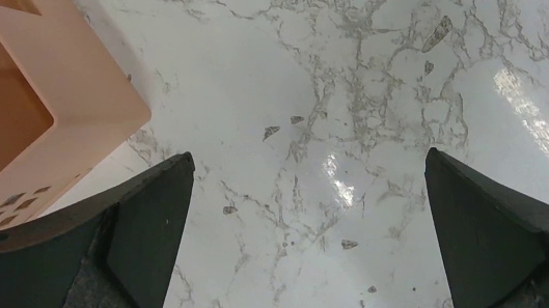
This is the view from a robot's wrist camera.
What forward advance puts the fingertips level with the peach perforated crate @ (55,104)?
[a] 2.1 inches [b] 6.5 inches [c] 3.7 inches [d] 1.2 inches
a
how far is the peach perforated crate off the gripper centerline, left or right?
[a] 5.1 inches right [b] 5.1 inches left
b
